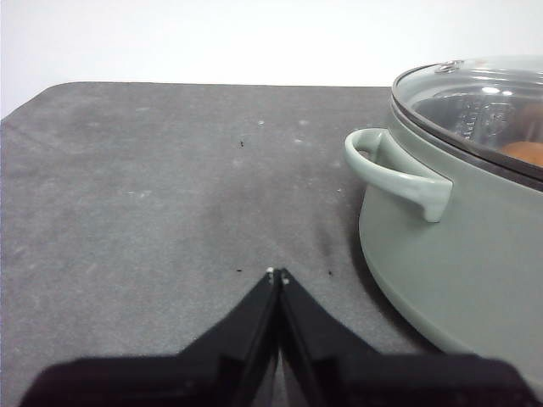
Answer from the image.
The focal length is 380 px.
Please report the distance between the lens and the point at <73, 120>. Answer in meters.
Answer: Roughly 0.568 m
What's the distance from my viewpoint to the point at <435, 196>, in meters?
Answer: Roughly 0.196 m
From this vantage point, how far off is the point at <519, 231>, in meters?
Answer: Roughly 0.174 m
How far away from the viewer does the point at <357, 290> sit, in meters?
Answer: Roughly 0.298 m
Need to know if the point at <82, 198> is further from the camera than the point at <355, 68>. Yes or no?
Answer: No
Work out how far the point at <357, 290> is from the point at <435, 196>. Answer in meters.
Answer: Roughly 0.126 m
